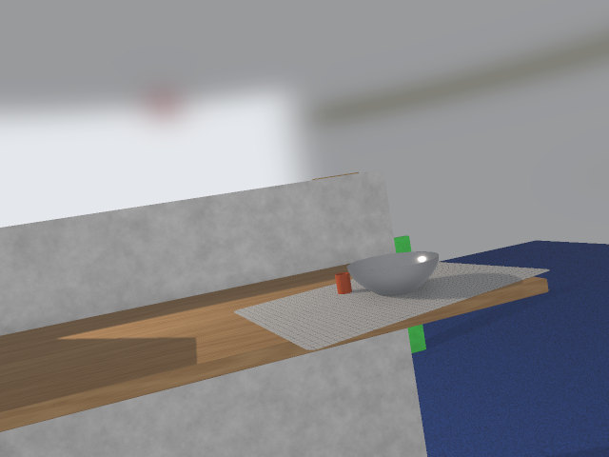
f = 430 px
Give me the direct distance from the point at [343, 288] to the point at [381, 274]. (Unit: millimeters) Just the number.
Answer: 178
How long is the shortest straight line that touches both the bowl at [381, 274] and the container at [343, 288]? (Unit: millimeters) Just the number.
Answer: 21
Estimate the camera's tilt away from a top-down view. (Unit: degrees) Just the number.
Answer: 87
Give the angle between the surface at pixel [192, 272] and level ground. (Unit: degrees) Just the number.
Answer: 90
